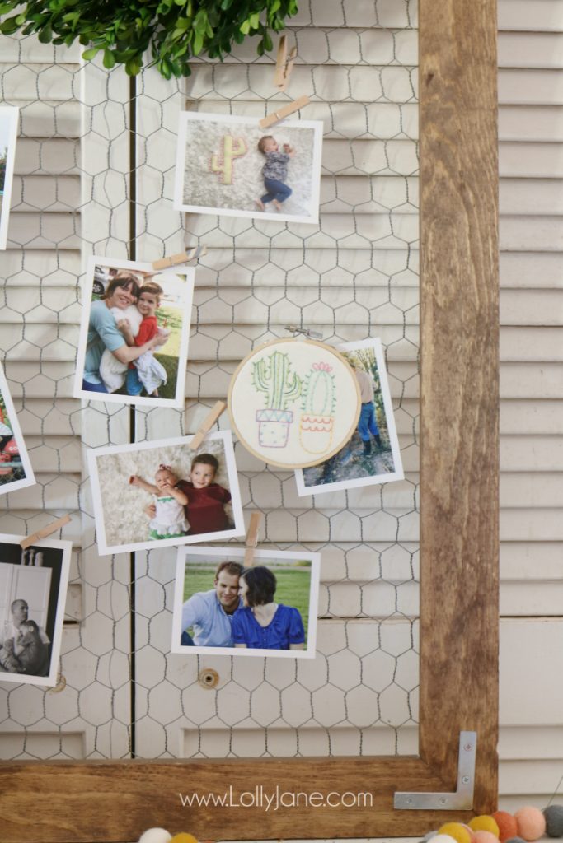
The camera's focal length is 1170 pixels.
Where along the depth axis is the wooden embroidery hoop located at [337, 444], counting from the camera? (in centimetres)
132.6 centimetres
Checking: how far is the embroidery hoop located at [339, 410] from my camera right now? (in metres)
1.330 metres
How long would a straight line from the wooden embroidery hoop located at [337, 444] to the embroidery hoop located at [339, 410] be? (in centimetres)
4.0 centimetres
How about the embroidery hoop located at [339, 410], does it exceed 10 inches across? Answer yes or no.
No
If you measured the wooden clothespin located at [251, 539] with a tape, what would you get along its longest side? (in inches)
2.5 inches
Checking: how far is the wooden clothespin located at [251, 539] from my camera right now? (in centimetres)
134.8 centimetres
